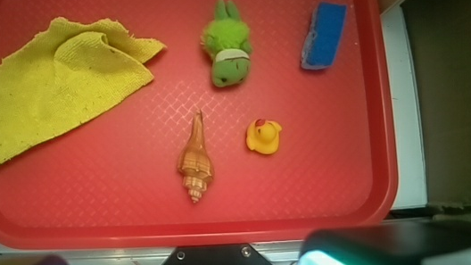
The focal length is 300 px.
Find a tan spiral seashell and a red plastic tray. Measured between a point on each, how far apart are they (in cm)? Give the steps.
Tan spiral seashell: at (194, 163), depth ≈ 26.0 cm
Red plastic tray: at (101, 211), depth ≈ 28.1 cm
Offset across the image ≈ 10.0 cm
Depth offset = 28.1 - 26.0 = 2.1 cm
Straight-line distance = sqrt(offset across the image^2 + depth offset^2) = sqrt(10.0^2 + 2.1^2) = 10.2 cm
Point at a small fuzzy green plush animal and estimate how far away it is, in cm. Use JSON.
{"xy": [227, 43], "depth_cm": 26.0}
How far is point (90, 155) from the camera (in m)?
0.284
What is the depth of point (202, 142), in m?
0.274
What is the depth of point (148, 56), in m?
0.277
